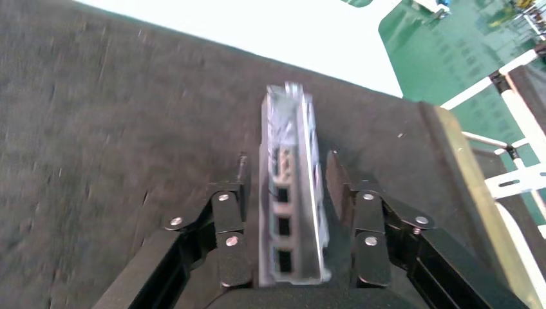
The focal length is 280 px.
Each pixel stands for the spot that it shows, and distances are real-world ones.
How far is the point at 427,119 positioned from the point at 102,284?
332 millimetres

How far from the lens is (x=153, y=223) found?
5.89 inches

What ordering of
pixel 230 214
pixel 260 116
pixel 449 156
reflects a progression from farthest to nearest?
pixel 449 156
pixel 260 116
pixel 230 214

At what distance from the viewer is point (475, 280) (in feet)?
0.253

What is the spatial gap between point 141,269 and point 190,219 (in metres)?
0.025

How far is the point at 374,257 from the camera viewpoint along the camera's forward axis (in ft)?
0.280

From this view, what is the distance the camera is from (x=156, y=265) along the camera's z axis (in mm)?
83

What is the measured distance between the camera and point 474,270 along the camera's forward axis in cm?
8.1

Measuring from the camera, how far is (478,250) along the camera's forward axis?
0.265 metres

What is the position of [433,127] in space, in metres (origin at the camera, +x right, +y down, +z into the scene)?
(0.180, -0.034, 0.314)

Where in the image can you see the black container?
(115,128)

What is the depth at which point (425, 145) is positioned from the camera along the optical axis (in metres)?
0.297

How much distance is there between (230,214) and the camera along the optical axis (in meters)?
0.106

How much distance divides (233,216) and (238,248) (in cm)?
1.6

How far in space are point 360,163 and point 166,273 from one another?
0.638 ft

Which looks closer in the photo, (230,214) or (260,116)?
(230,214)

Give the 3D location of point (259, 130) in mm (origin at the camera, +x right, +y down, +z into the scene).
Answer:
(-11, -20, 204)
